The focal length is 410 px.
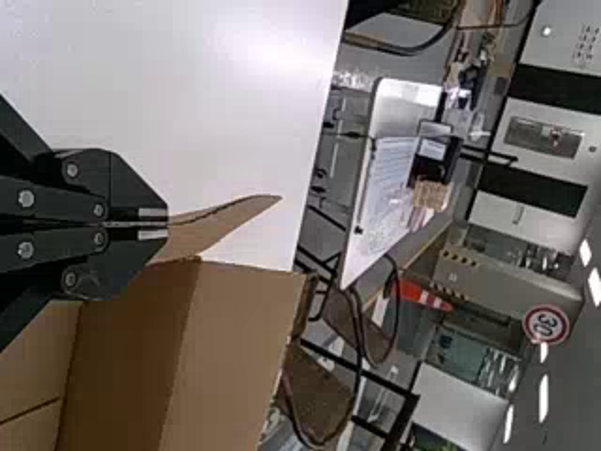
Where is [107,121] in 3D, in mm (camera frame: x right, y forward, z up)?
(-136, 298, 74)

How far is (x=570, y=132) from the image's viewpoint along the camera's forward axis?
28.204ft

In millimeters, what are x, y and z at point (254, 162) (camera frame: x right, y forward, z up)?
(-50, 453, 69)

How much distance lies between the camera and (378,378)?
7.258ft

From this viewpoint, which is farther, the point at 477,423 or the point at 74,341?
the point at 477,423

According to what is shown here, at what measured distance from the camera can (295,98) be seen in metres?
0.475

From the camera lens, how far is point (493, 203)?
9.838 meters

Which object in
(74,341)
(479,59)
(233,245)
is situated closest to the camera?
(74,341)

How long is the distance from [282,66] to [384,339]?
195.8cm

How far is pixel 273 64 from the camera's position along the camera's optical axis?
422 millimetres

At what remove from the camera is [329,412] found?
1.645 m

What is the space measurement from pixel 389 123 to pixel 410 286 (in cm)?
402.6

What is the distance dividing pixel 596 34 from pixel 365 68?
8.235 m

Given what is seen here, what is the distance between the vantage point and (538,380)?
813.1 centimetres

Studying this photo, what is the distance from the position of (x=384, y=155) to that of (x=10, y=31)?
94.7 centimetres

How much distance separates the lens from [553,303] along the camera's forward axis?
7147 mm

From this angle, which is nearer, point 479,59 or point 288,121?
point 288,121

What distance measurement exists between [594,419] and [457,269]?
3694 mm

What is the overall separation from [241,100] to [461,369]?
39.142ft

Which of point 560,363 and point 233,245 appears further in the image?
point 560,363

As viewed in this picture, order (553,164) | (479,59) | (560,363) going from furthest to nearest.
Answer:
(553,164) > (560,363) > (479,59)

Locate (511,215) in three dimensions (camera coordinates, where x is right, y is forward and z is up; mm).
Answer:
(5222, 9648, 257)

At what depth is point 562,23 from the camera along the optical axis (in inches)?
325.10
